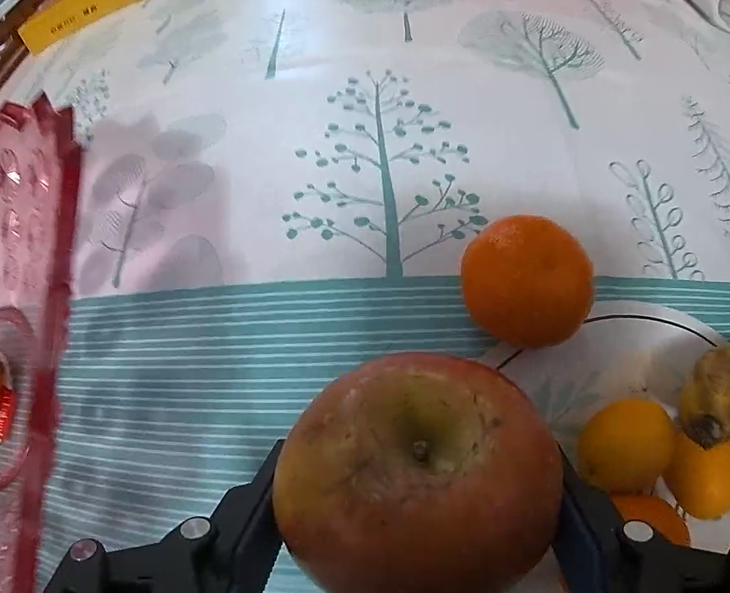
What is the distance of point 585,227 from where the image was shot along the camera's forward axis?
0.159 meters

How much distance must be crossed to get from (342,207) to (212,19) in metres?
0.232

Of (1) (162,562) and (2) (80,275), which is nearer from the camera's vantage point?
(1) (162,562)

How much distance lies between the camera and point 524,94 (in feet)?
0.635

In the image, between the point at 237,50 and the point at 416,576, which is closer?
the point at 416,576

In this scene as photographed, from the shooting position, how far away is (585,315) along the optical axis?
12.0 cm

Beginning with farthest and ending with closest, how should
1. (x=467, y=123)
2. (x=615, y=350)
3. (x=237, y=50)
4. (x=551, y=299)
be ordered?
(x=237, y=50) > (x=467, y=123) > (x=615, y=350) > (x=551, y=299)

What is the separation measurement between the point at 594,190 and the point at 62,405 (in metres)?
0.263

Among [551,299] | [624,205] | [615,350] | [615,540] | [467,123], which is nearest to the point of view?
[615,540]

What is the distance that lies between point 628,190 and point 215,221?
193mm

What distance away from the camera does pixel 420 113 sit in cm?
19.0

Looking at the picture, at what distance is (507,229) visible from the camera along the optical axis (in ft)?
0.408

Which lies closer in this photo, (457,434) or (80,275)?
(457,434)

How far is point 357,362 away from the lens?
14.4cm

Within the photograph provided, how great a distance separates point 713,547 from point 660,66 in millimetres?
308

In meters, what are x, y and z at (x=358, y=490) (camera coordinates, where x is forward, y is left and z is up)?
(0.066, 0.002, -0.033)

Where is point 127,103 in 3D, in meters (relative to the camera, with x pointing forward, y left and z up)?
(0.221, 0.160, 0.131)

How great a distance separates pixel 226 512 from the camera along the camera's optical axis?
78mm

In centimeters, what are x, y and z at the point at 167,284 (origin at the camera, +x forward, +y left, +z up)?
(16.3, 8.5, 0.7)

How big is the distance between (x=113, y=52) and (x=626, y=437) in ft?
1.398

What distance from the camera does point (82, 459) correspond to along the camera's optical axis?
137 millimetres

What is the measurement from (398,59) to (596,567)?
0.798 ft

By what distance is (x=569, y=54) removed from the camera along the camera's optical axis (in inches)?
8.30
